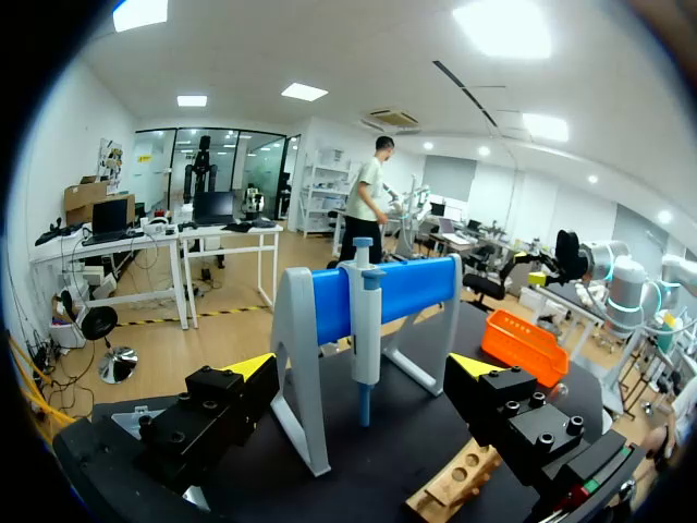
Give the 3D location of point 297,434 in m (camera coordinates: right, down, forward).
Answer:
(-0.093, 0.241, 0.275)

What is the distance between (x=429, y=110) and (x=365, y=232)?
8.014 feet

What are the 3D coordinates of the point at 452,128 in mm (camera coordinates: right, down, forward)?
(1675, -2635, 3370)

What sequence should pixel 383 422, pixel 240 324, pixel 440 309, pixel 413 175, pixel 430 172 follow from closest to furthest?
pixel 383 422 → pixel 240 324 → pixel 440 309 → pixel 413 175 → pixel 430 172

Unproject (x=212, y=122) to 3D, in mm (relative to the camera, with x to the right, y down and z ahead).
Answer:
(-3338, -3406, 3609)

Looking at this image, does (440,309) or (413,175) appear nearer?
(440,309)

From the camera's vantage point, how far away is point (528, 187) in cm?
382.2

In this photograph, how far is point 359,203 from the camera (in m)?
2.193

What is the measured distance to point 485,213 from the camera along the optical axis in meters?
4.856

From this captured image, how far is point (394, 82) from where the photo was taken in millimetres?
2153

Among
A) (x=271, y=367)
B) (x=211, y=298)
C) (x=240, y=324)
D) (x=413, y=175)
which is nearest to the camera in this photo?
(x=271, y=367)

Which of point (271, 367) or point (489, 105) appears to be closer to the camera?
point (271, 367)

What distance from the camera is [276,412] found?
30.4 centimetres

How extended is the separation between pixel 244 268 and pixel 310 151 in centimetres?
290.7

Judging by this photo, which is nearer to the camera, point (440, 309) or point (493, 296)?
point (493, 296)

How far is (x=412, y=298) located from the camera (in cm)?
29.3

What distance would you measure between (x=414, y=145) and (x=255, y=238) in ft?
13.972

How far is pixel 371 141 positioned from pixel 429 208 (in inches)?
109.46

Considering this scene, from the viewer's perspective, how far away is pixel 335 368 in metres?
0.447

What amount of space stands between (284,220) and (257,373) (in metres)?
5.921

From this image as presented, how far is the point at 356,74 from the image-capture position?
2088mm

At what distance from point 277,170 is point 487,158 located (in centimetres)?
510.1

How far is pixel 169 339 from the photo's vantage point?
1227 mm
